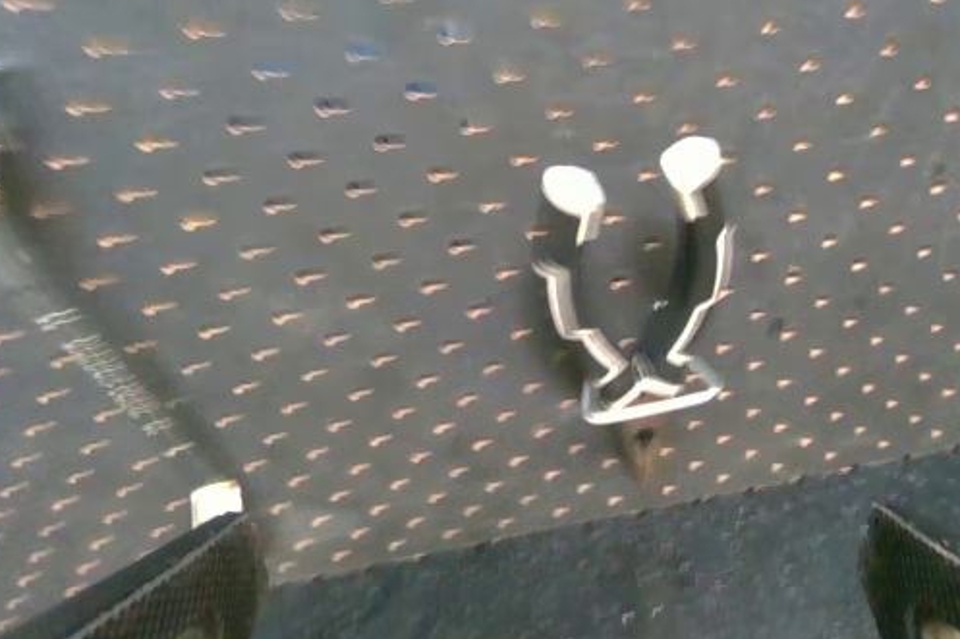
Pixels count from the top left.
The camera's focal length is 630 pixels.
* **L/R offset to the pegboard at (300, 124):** Left 7.9 cm
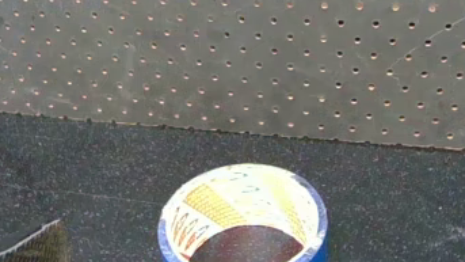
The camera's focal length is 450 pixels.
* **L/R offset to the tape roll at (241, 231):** Left 2.3 cm
